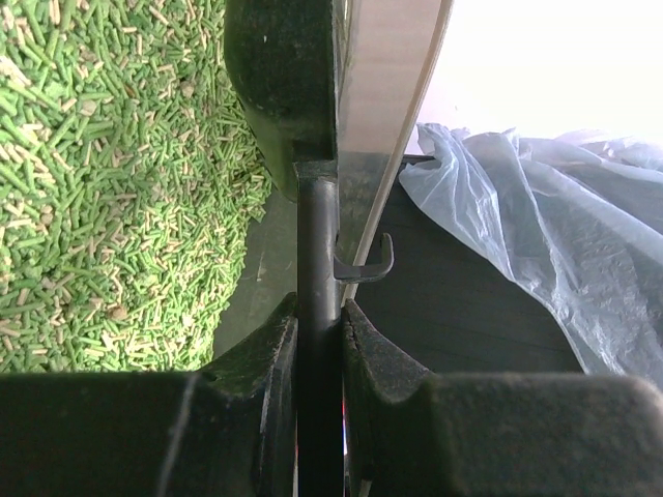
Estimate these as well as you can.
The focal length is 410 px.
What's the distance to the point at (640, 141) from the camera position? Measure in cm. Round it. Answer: 26 cm
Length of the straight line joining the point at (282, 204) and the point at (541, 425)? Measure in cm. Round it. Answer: 20 cm
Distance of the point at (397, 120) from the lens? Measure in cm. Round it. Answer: 18 cm
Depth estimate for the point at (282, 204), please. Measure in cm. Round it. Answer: 23 cm
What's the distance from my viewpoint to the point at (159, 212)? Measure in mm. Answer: 159 mm
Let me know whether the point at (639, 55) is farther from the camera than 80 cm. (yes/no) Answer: No
